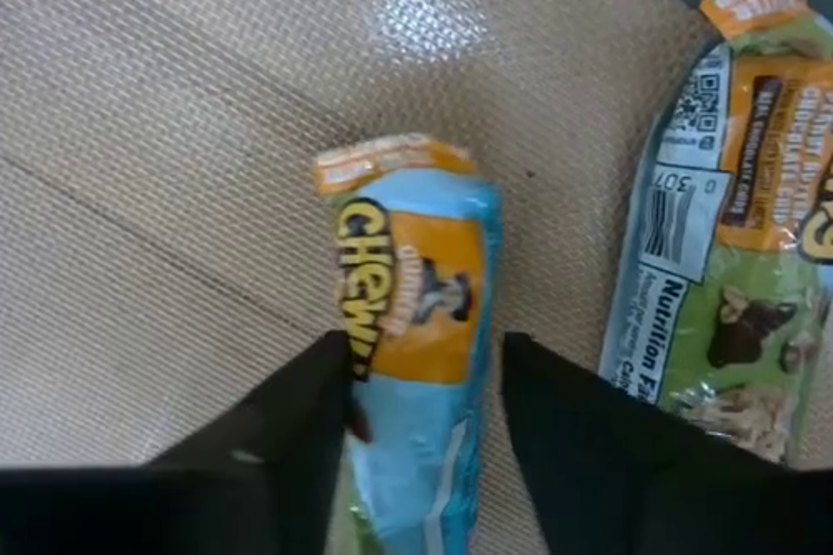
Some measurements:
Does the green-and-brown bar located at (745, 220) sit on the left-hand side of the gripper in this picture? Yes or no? no
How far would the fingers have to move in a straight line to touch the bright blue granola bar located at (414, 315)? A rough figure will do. I estimate 2 centimeters.
